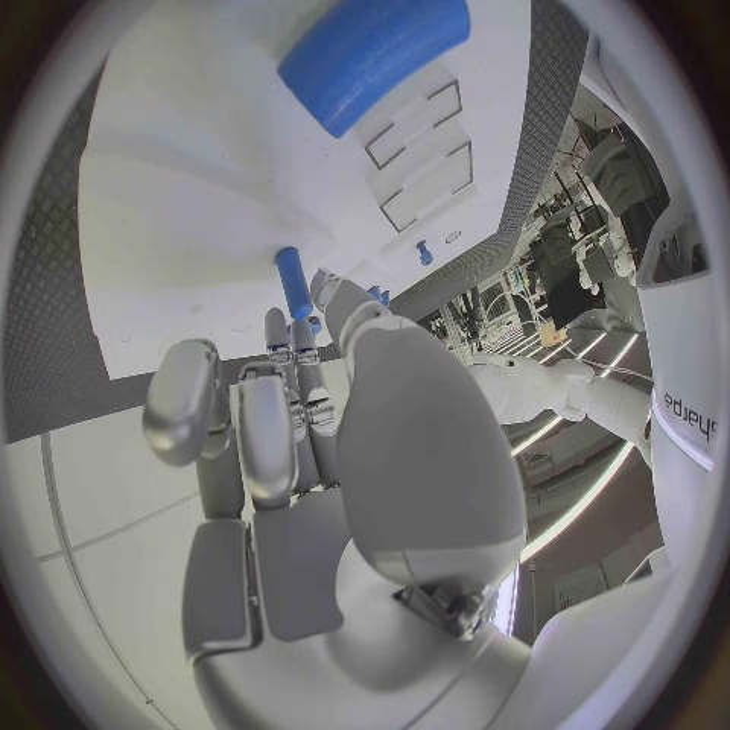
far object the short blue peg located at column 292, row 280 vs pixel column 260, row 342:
pixel column 260, row 342
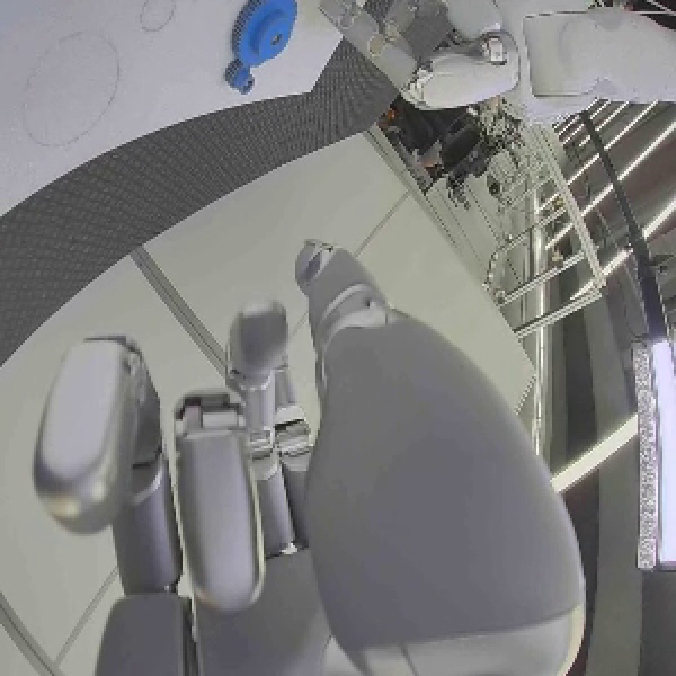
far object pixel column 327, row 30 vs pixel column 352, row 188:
pixel column 352, row 188
